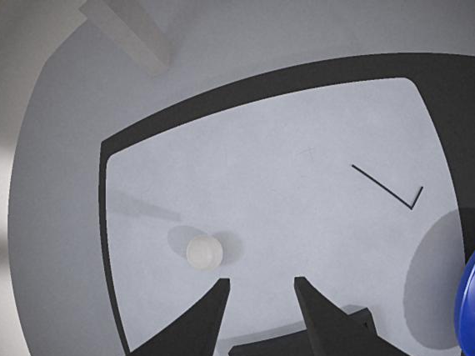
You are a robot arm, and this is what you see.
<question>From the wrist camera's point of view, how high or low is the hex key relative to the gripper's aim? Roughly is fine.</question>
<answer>5 centimetres up</answer>
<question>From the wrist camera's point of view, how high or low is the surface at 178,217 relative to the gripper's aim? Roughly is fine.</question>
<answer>2 centimetres up</answer>
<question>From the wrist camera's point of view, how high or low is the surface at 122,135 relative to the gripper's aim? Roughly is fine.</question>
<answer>15 centimetres up</answer>
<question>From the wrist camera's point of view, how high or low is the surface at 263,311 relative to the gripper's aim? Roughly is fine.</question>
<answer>8 centimetres down</answer>
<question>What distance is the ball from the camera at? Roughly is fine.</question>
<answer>21 centimetres</answer>
